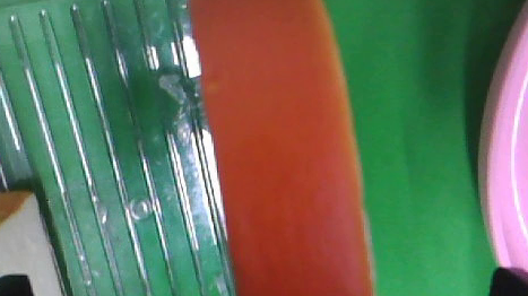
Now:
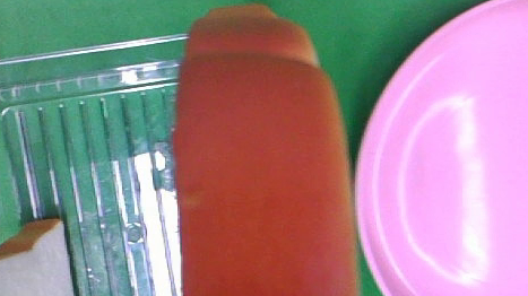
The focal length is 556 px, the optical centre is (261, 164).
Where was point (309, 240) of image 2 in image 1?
moved
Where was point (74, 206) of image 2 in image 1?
[50, 170]
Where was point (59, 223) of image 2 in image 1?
[30, 197]
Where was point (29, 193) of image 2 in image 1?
out of view
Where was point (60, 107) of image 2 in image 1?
[12, 21]
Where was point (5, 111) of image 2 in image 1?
out of view
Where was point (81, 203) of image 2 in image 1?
[61, 166]
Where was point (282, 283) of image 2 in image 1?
moved
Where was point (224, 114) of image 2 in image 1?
moved
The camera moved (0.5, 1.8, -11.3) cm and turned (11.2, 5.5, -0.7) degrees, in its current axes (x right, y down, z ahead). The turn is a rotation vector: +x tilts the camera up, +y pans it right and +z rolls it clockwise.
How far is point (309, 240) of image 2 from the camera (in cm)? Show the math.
Same point in image 1: it moved, so can't triangulate
Estimated depth ≈ 6.0 cm
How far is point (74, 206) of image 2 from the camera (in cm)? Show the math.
Same point in image 1: (50, 170)
Lens distortion: small
Without the rotation = (50, 170) rotated by (-11.2, -5.5, 0.7) degrees = (-20, 280)
Parallax in x = -20 − 74 = -94 px
Pixels from centre = -20 − 261 = -281 px
Depth = (focal length × move right − pixels from centre × move ahead) ÷ parallax = (556 × 0.5 − (-281) × (-11.3)) ÷ (-94) = (278 − 3175.3) ÷ (-94) = -2897.3 ÷ (-94) = 30.8 cm
